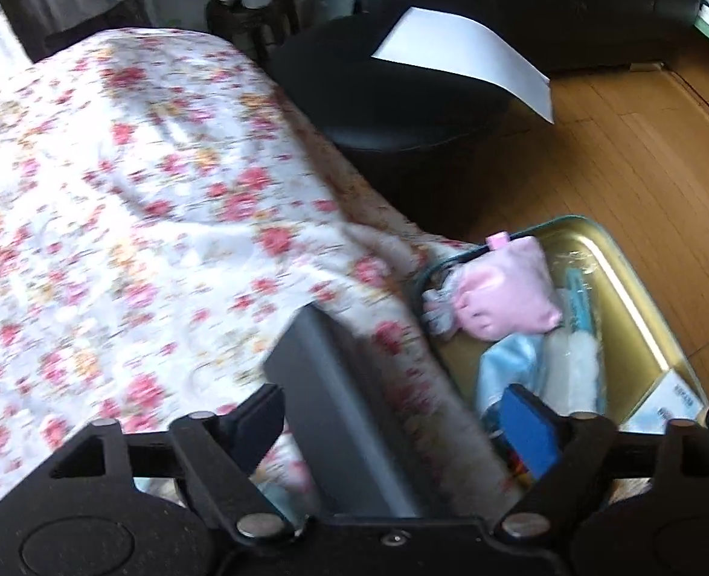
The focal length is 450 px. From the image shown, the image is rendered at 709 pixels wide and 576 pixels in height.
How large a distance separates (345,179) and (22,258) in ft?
1.11

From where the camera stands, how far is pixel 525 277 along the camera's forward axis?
330 millimetres

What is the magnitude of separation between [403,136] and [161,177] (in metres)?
0.28

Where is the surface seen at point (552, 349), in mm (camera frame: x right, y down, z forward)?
(155, 49, 329)

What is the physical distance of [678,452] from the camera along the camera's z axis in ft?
0.22

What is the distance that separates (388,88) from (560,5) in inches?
19.78

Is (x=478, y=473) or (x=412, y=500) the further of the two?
(x=478, y=473)

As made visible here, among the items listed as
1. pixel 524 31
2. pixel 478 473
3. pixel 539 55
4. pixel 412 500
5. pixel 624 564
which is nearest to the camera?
pixel 624 564

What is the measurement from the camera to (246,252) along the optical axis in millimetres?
300

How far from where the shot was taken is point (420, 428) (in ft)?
0.83

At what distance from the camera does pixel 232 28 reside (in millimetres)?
777

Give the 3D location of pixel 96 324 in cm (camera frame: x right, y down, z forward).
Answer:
(-18.9, 2.6, 29.2)

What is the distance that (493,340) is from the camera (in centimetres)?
34.3

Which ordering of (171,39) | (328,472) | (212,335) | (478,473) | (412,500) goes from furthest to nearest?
(171,39) → (212,335) → (478,473) → (328,472) → (412,500)

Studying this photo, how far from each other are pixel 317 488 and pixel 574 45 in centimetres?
101.7

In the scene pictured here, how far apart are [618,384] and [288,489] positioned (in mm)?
284

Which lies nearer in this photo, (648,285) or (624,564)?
(624,564)

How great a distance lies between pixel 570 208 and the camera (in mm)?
768

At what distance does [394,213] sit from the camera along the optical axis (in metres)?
0.53

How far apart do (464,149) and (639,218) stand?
0.48 meters

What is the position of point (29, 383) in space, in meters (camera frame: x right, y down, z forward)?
(-0.250, 0.072, 0.273)

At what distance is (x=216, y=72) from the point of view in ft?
1.40

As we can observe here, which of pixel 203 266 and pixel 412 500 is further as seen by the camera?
pixel 203 266
